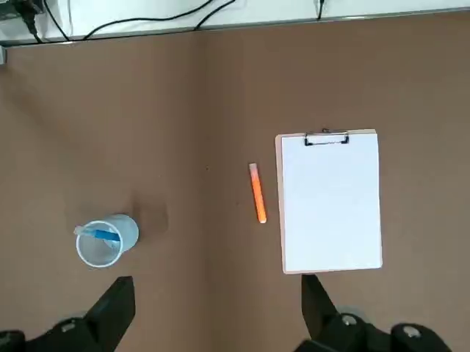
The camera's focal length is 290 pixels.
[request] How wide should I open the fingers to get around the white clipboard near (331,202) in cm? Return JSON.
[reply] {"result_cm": 22.5}
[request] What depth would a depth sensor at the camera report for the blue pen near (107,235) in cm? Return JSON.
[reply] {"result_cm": 55.3}
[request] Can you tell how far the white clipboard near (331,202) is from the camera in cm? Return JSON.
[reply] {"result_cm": 62.8}
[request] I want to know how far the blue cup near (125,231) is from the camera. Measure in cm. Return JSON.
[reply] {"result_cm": 56.7}
